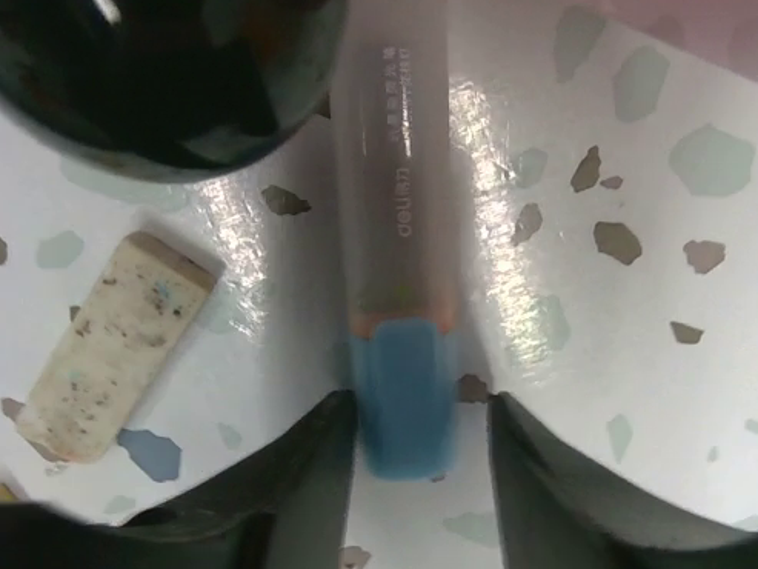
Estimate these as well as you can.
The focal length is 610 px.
> Looking at the picture, what's the actual width of the worn eraser?
about 2.1 centimetres
> Straight-line distance, the worn eraser @ (x=113, y=346) to the blue-capped highlighter @ (x=400, y=185)?
about 7.2 centimetres
> Tell me the distance from the viewpoint to the worn eraser.
about 13.1 centimetres
> Estimate the distance from the camera to the blue-capped highlighter.
about 12.1 centimetres
